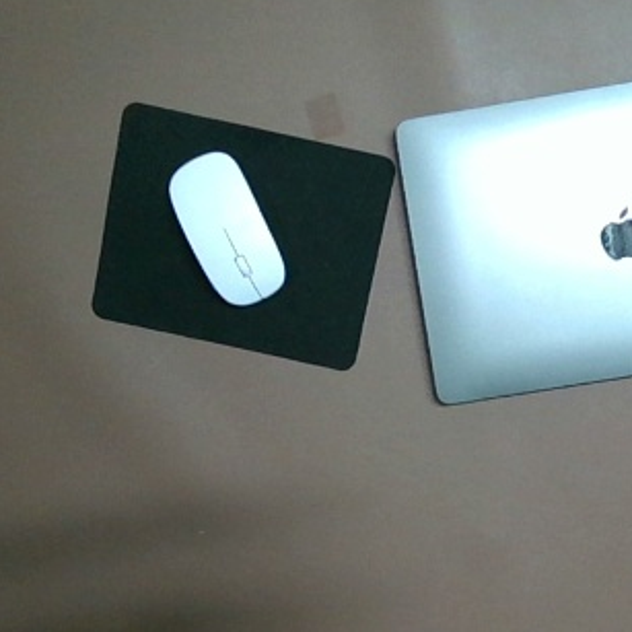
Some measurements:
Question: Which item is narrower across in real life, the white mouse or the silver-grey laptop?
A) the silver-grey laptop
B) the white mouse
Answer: B

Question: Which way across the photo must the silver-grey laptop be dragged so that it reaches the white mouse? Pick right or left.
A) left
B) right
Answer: A

